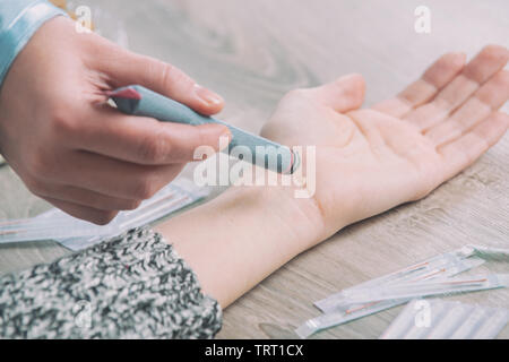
Query: how big is the blue cylindrical device at pixel (190, 117) lengthwise
Options: 115 mm | 321 mm | 69 mm | 192 mm
Result: 115 mm
Query: What's the z-distance of the blue cylindrical device at pixel (190, 117) from the camera?
Options: 473 mm | 258 mm
Result: 473 mm
